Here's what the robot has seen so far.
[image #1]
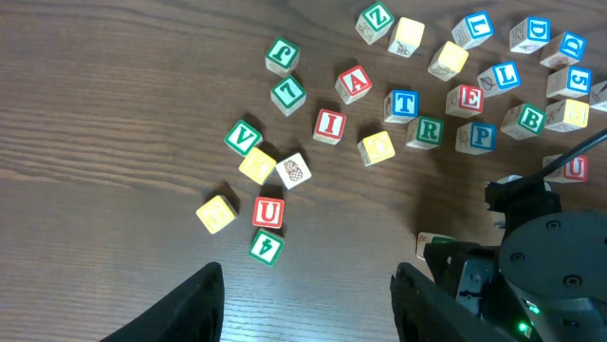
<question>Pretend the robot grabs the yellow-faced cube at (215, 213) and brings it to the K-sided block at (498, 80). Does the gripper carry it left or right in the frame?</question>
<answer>Right.</answer>
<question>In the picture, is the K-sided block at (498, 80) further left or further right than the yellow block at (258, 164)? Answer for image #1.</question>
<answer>Right.</answer>
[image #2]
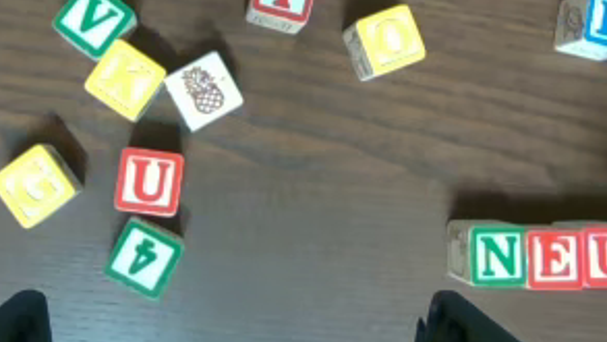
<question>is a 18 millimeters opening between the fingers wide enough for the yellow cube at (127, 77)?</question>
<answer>No.</answer>
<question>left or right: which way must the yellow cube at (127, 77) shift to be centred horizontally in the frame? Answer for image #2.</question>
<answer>Right.</answer>
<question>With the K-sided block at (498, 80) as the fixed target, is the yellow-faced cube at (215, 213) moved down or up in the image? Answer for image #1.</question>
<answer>Up.</answer>
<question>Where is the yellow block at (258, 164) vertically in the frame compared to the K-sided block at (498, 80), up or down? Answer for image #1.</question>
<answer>Down.</answer>
